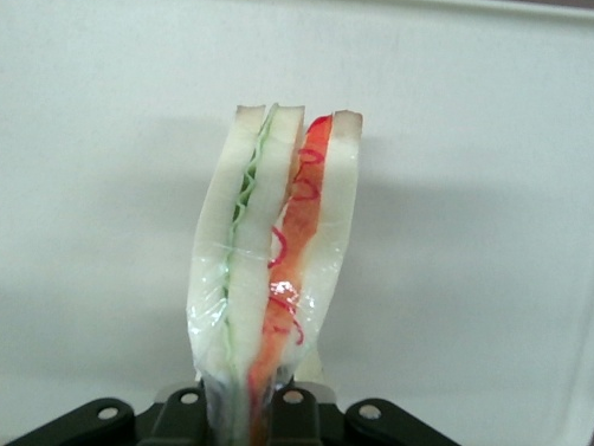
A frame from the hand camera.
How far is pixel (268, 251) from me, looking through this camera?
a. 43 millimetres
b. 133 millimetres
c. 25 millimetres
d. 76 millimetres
b. 133 millimetres
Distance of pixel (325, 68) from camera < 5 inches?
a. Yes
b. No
b. No
